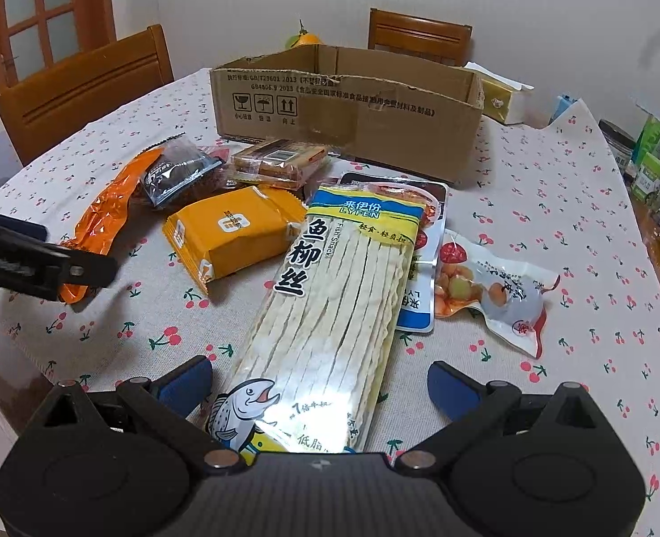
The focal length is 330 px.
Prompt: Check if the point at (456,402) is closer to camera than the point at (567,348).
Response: yes

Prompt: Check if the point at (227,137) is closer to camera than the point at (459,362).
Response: no

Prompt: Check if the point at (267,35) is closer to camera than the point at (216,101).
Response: no

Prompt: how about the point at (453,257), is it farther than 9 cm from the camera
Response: yes

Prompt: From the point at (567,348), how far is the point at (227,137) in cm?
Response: around 35 cm

